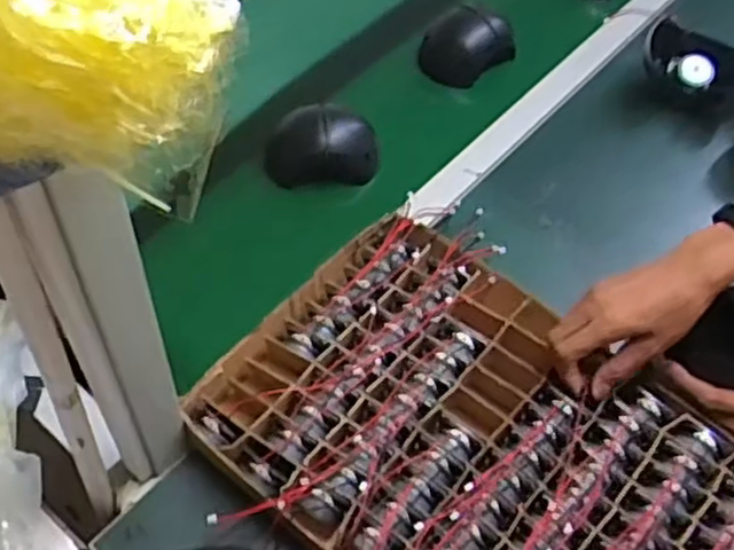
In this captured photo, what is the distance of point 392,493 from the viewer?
68.6 centimetres

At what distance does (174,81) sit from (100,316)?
25.9 cm

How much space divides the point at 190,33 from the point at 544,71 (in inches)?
34.42

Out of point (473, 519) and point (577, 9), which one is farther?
point (577, 9)

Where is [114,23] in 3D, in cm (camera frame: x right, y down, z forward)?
(-8.4, -8.3, 26.7)

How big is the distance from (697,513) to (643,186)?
1.342 feet

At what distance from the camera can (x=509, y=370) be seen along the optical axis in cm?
78.0

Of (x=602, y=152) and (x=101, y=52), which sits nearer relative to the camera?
(x=101, y=52)

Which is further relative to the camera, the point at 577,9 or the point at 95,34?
the point at 577,9

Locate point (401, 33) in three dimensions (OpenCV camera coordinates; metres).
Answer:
(0.047, -0.333, 1.136)

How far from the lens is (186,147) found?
12.12 inches

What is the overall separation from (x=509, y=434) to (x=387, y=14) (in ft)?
2.12

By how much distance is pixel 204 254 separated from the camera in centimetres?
85.2

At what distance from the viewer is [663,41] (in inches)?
42.07

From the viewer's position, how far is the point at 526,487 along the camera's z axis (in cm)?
70.2

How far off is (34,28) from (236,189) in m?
0.65

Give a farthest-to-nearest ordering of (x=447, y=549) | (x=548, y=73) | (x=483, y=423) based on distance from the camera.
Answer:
(x=548, y=73), (x=483, y=423), (x=447, y=549)

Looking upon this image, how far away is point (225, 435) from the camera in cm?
70.6

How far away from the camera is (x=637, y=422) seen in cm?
75.1

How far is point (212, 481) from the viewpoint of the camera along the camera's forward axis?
726 mm

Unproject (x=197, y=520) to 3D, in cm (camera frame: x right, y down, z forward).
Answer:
(-14.5, 21.0, 69.8)

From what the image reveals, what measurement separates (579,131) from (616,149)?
0.05 metres

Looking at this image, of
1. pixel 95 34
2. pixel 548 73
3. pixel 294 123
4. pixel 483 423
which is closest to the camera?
pixel 95 34
